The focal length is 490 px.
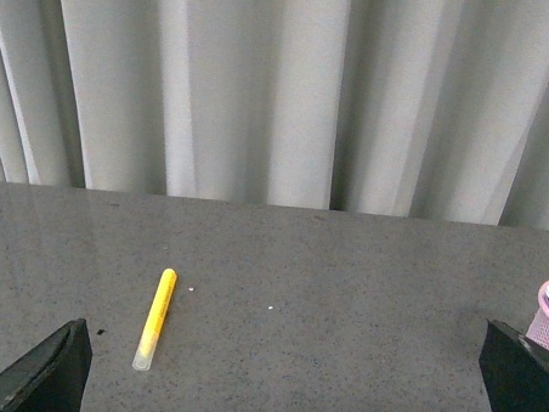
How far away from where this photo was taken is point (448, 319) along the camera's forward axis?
0.503 m

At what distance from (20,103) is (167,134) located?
0.190m

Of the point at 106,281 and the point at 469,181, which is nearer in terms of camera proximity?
the point at 106,281

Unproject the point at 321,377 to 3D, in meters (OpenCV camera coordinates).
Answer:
(0.040, 0.148, 0.414)

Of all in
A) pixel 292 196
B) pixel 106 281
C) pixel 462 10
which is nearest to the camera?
pixel 106 281

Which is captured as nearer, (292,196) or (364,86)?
(364,86)

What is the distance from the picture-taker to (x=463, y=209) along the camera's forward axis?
0.703 meters

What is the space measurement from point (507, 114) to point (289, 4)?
11.75 inches

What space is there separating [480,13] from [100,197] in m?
0.540

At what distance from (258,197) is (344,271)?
21.1 centimetres

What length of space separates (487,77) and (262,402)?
19.14 inches

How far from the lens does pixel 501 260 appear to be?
2.014 feet

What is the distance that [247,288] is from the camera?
0.515 metres

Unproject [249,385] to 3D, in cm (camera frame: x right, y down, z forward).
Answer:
(-2.1, 15.1, 39.7)

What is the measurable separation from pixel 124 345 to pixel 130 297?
0.227ft

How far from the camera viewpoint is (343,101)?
643mm

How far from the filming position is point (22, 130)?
630mm

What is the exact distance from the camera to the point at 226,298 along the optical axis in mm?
497

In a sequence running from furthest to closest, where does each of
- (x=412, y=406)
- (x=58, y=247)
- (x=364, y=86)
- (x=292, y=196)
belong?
(x=292, y=196) > (x=364, y=86) > (x=58, y=247) > (x=412, y=406)

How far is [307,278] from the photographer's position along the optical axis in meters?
0.540

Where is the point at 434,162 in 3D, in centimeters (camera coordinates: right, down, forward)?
(22.2, -6.0, 70.0)

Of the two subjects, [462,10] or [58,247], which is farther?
[462,10]

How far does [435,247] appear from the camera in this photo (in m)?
0.631
